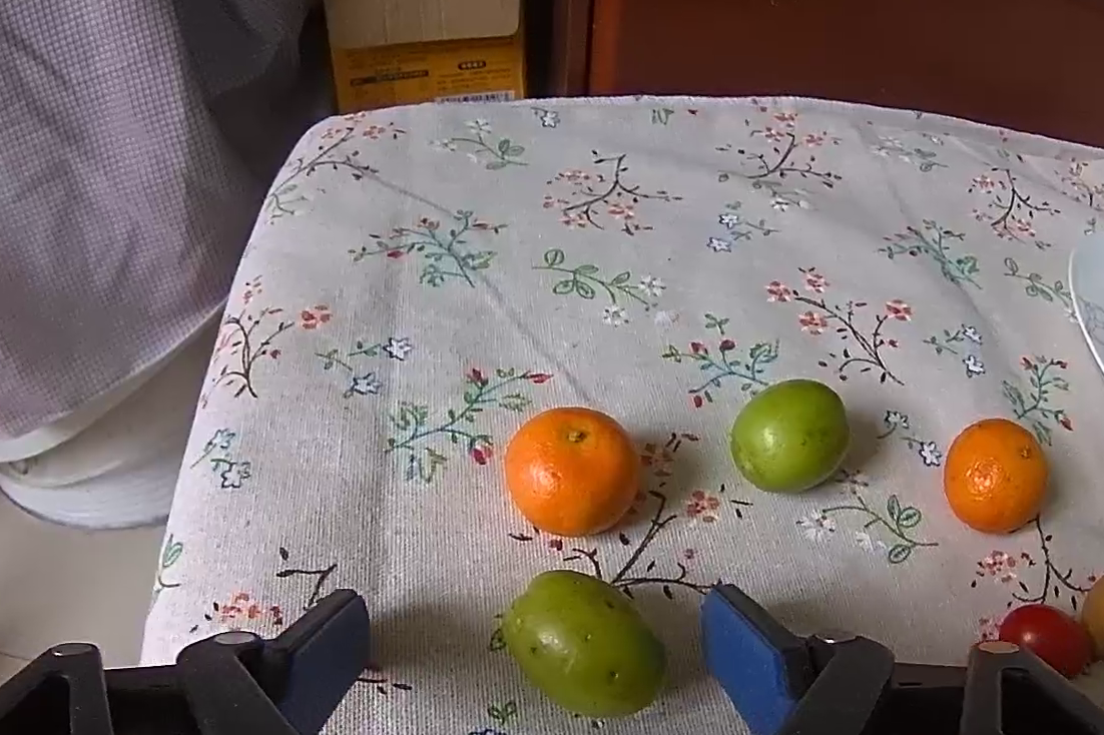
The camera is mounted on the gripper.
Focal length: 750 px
Prompt: Should the camera pan right to bring the rounder green fruit @ (789, 433) to the centre of the shot?
Response: yes

Prompt: If a robot misplaced the rounder green fruit @ (789, 433) onto the mandarin @ (573, 471)'s location, which direction in the image fixes it, left or right?
Response: right

